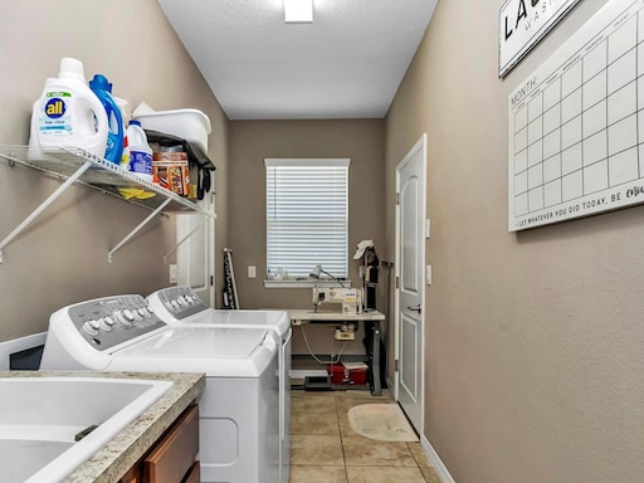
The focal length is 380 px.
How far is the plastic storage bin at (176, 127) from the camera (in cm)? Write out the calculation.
Opposite edges: (138, 105), (211, 134)
Real span ≈ 36.1 cm
Span in pixels = √((211 - 138)² + (134 - 105)²) = 79 px
Depth = focal length × real span / span in pixels = 380 × 36.1 / 79 = 173.6 cm
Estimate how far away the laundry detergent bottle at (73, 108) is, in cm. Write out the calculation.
Opposite edges: (67, 57), (67, 149)
Real span ≈ 25.3 cm
Span in pixels = 149 - 57 = 92 px
Depth = focal length × real span / span in pixels = 380 × 25.3 / 92 = 104.5 cm
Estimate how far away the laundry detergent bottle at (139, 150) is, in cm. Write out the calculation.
Opposite edges: (138, 120), (136, 174)
Real span ≈ 19.5 cm
Span in pixels = √((138 - 136)² + (174 - 120)²) = 54 px
Depth = focal length × real span / span in pixels = 380 × 19.5 / 54 = 137.2 cm
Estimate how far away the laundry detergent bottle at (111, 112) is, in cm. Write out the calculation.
Opposite edges: (100, 73), (119, 164)
Real span ≈ 29.6 cm
Span in pixels = √((119 - 100)² + (164 - 73)²) = 93 px
Depth = focal length × real span / span in pixels = 380 × 29.6 / 93 = 120.9 cm
